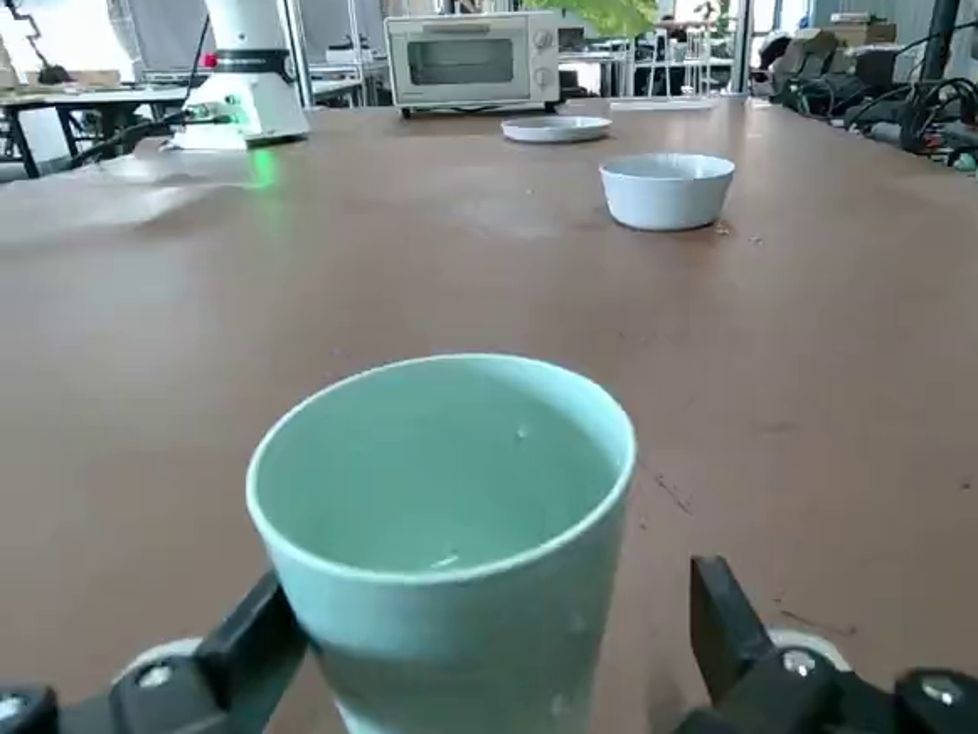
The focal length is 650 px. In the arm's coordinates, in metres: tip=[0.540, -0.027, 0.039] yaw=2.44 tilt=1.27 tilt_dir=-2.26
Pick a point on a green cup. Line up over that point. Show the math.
Green cup: pixel (440, 524)
Where the gripper would land: (513, 682)
Gap right in the image ≈ -0.017 m
Gap up in the image ≈ 0.009 m
Image right, in the arm's axes = (cos(yaw), sin(yaw)) = (cos(2.44), sin(2.44)) = (-0.764, 0.645)
Image up, in the arm's axes = (-sin(yaw), cos(yaw)) = (-0.645, -0.764)
Move = gap right × image right + gap up × image up = -0.017 × (-0.764, 0.645) + 0.009 × (-0.645, -0.764) = (0.007, -0.018) m
Goal = tip + move = (0.540, -0.027) + (0.007, -0.018) = (0.547, -0.045) m
Length of the move = √(0.007² + (-0.018)²) = 0.019 m
Lined up before the move (within 0.02 m)? 0.019 < 0.02, so yes
